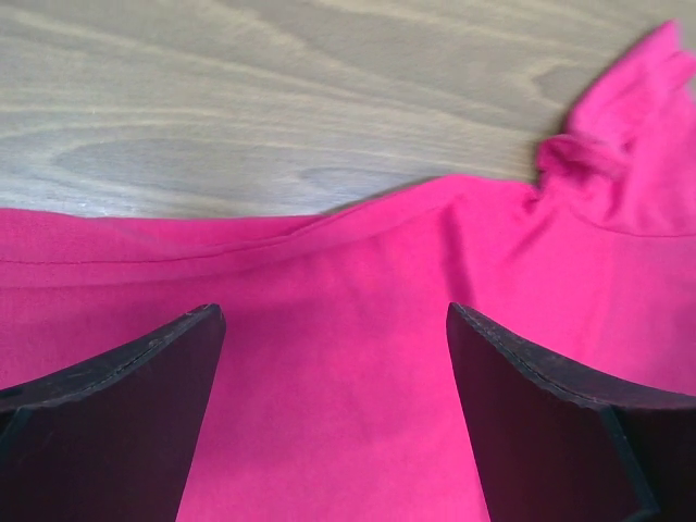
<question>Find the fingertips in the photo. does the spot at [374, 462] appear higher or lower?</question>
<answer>lower</answer>
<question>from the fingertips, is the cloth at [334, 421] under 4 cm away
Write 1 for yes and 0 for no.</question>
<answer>0</answer>
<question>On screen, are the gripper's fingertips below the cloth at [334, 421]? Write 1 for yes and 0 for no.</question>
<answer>0</answer>
